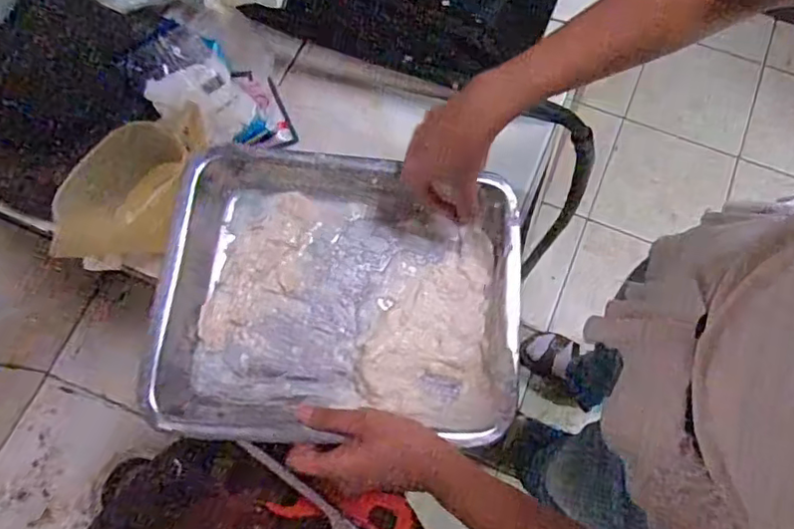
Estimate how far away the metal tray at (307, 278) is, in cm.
52.3
